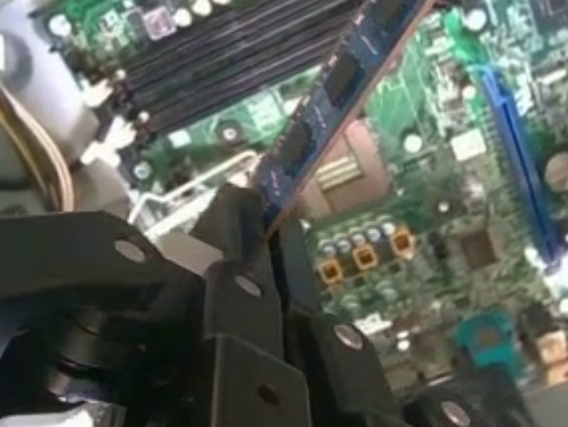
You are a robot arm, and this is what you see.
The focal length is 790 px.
[INFO] the spot at pixel x=72, y=86 rearward offset from the spot at pixel x=170, y=360: 9.5 inches
[INFO] measured depth of the spot at pixel x=142, y=12: 12.8 inches
[INFO] closer to camera (the spot at pixel x=363, y=416 vs the spot at pixel x=565, y=84): the spot at pixel x=363, y=416
